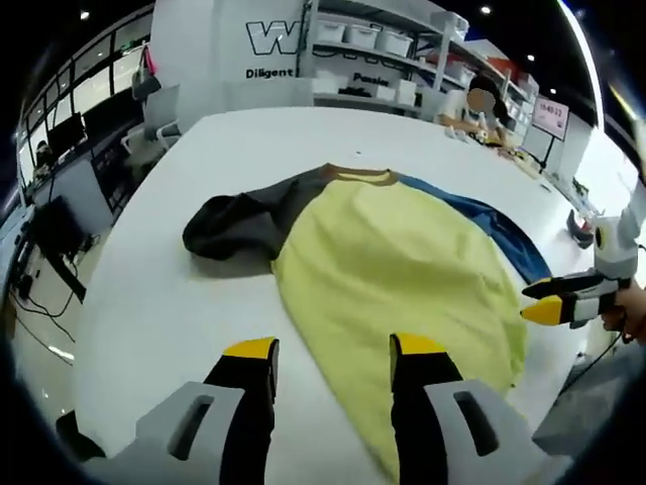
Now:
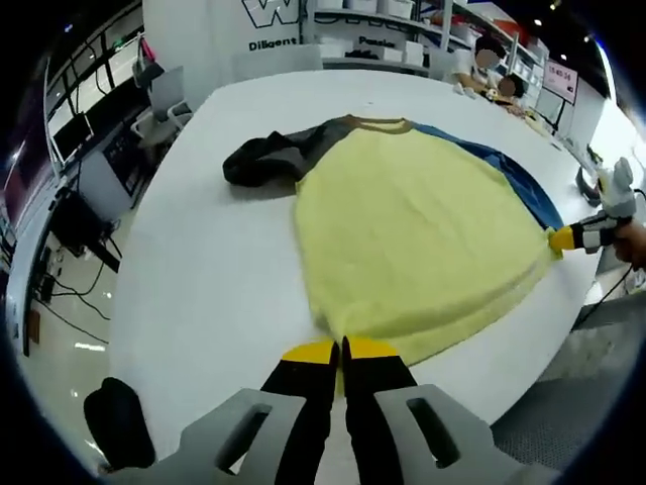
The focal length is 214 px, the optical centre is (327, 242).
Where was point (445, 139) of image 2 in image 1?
[432, 195]
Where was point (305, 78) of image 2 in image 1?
[292, 115]
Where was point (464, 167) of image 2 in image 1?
[454, 232]
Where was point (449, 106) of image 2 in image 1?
[439, 152]
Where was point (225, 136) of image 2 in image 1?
[198, 181]
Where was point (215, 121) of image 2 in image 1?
[192, 159]
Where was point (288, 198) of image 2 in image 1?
[251, 276]
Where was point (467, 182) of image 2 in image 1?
[456, 252]
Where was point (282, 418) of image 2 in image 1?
on the gripper
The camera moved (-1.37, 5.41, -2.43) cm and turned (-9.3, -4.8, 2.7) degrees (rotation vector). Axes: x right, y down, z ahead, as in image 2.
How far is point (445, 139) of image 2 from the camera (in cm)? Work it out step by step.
In image 1: (432, 195)
Lens distortion: too large to triangulate
Depth by eye ≈ 32.9 cm
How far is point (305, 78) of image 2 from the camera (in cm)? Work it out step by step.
In image 1: (292, 115)
Lens distortion: too large to triangulate
Depth by eye ≈ 63.9 cm
